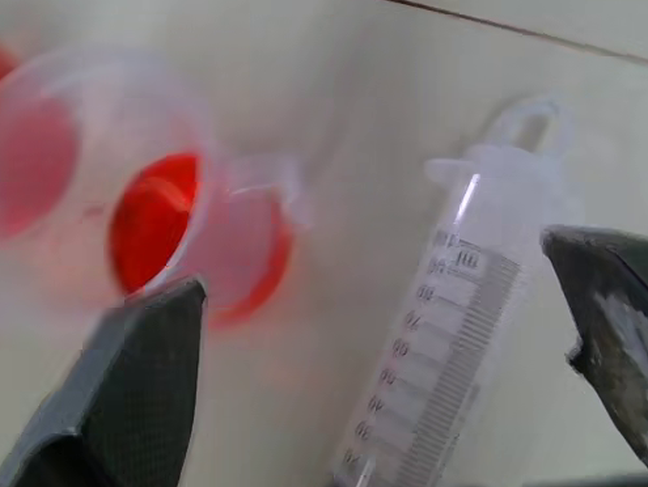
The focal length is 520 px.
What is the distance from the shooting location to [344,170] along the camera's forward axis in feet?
0.62

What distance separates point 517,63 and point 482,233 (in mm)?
68

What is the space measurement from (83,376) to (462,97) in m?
0.16

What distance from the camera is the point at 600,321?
0.260ft

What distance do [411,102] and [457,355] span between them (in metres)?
0.09

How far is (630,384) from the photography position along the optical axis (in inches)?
2.85

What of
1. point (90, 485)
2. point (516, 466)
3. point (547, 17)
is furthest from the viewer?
point (547, 17)

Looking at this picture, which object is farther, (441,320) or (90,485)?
(441,320)

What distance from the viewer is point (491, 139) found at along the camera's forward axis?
0.595 feet

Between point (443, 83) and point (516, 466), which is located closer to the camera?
point (516, 466)

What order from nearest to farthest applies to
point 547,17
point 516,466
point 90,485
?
point 90,485, point 516,466, point 547,17

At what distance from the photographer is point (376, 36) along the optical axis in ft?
0.66

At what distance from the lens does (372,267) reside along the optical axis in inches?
7.02

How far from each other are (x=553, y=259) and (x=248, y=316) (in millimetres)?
114

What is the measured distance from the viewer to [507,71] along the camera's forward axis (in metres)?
0.19

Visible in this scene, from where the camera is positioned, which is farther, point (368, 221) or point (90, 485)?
point (368, 221)

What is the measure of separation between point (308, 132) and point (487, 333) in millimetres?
97

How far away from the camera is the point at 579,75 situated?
0.599 ft

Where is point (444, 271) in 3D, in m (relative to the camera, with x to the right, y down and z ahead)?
(0.040, 0.009, 0.171)

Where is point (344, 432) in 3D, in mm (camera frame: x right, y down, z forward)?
(7, 62, 169)

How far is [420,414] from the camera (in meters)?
0.16

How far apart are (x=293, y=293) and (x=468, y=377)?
6.5 centimetres

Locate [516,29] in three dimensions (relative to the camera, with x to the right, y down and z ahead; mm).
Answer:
(72, -81, 191)
